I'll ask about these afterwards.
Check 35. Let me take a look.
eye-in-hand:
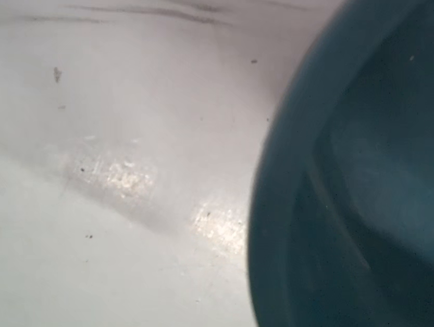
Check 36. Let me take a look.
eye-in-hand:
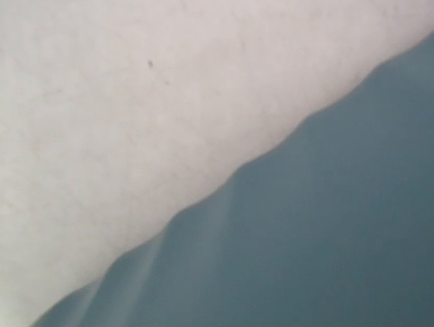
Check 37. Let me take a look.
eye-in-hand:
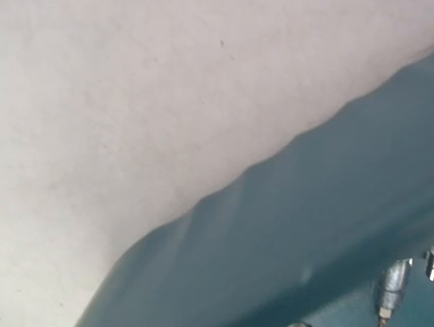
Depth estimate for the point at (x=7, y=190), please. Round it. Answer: 11 cm
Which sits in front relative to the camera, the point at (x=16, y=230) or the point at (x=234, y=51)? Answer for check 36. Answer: the point at (x=234, y=51)
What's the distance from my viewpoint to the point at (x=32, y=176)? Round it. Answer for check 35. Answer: 12 cm
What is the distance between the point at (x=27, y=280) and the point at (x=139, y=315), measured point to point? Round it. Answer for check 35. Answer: 4 cm
